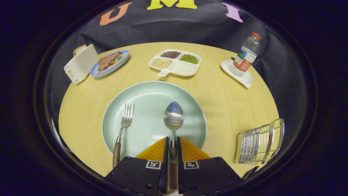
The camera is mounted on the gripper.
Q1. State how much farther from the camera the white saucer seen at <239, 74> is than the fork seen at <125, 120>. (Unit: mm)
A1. Approximately 98 mm.

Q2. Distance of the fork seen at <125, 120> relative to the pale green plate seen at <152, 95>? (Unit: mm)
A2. Approximately 84 mm.

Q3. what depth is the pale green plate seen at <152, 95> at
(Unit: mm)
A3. It's roughly 187 mm from the lens.

